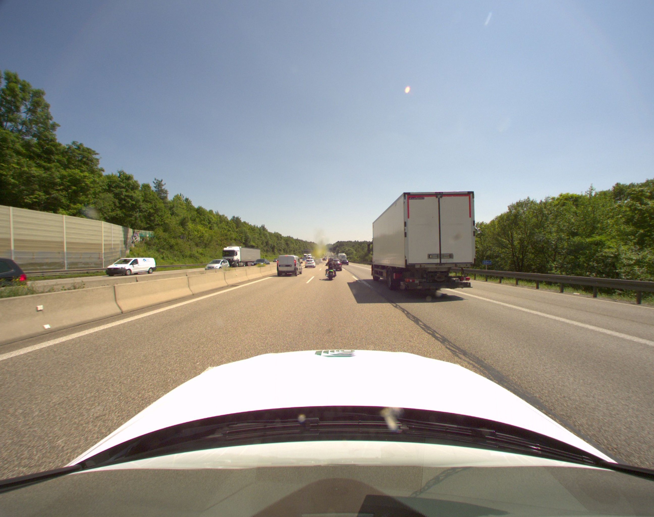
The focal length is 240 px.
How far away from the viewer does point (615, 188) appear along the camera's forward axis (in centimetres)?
3764

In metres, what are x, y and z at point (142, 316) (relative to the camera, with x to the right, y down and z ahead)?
(-5.19, 1.62, 6.73)

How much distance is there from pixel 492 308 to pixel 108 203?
148 ft

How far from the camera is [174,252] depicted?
166ft

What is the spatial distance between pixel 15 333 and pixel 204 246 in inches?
2786

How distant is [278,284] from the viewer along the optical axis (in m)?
15.2

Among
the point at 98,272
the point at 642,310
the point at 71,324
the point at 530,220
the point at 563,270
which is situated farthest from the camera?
the point at 98,272

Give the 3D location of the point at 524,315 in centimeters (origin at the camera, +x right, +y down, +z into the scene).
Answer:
(501, 150, 636)

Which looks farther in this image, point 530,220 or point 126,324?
point 530,220

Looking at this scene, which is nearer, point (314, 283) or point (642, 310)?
point (642, 310)

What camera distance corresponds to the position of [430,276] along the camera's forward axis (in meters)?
8.80

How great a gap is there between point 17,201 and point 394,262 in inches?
1392

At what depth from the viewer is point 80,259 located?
25.8 m

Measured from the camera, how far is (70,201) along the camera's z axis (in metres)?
28.0

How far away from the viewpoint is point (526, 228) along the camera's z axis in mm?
20681

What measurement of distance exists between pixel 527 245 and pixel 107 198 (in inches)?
1847

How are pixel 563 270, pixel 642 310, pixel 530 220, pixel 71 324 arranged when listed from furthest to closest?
pixel 530 220, pixel 563 270, pixel 642 310, pixel 71 324

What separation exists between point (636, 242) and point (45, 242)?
4497 centimetres

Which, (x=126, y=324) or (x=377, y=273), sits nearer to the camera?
(x=126, y=324)

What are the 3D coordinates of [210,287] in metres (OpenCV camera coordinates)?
(-6.01, 1.49, 12.19)

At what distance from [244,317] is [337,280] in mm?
11195

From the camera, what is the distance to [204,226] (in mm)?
77751

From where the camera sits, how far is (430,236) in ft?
28.2
